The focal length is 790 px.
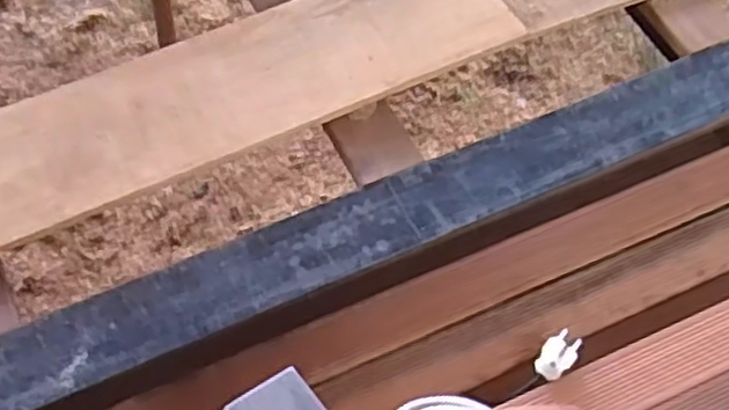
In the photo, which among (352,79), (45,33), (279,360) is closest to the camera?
(279,360)

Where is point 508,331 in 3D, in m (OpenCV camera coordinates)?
(0.169, 0.148, 0.924)

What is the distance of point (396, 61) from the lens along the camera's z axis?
1.030 m

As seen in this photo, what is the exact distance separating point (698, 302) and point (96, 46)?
6.135 ft

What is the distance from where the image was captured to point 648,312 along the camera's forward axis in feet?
3.135

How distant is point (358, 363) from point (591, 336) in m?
0.276

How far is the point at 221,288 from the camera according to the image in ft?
2.925

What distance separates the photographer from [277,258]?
0.910 meters

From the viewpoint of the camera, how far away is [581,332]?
928 mm

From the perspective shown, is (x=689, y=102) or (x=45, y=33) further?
(x=45, y=33)

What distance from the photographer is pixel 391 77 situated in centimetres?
101.8

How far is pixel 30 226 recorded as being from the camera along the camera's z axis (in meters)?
0.911

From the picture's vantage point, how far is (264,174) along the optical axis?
205.6cm

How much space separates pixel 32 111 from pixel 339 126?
1.255ft

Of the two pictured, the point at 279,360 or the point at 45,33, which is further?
the point at 45,33

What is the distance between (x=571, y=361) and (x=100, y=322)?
1.728 feet

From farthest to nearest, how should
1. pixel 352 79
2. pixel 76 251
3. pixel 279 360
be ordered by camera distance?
1. pixel 76 251
2. pixel 352 79
3. pixel 279 360

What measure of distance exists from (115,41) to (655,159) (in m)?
1.702

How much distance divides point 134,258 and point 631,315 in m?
1.298

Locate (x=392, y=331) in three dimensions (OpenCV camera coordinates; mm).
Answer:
(33, 149, 926)

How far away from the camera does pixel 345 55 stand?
1.033m

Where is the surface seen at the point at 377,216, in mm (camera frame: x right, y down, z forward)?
(16, 13, 943)

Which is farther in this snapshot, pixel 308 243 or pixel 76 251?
pixel 76 251
